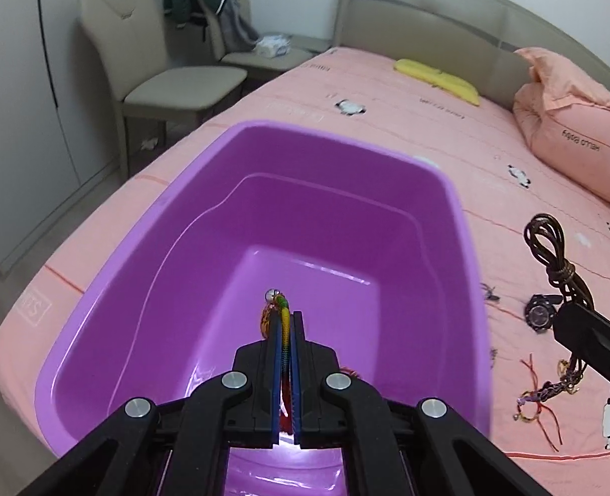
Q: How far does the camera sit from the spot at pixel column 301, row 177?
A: 0.360 m.
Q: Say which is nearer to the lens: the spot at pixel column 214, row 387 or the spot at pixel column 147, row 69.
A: The spot at pixel column 214, row 387.
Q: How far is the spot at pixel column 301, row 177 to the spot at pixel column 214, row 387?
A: 0.311 m.
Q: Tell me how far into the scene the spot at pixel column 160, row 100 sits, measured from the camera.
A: 0.859 m.
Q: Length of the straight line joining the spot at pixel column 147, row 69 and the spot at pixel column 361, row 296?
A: 1.170 m.
